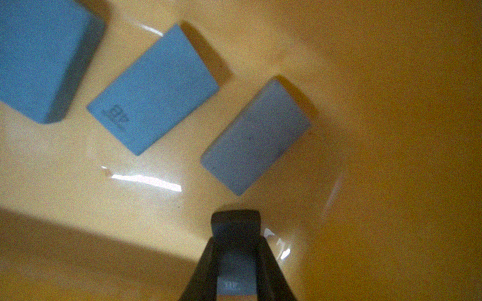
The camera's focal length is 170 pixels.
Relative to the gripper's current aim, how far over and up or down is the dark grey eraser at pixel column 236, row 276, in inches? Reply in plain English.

The lateral and vertical move bringing the gripper in line with the dark grey eraser at pixel column 236, row 276 is 0.0 in left and 0.4 in down.

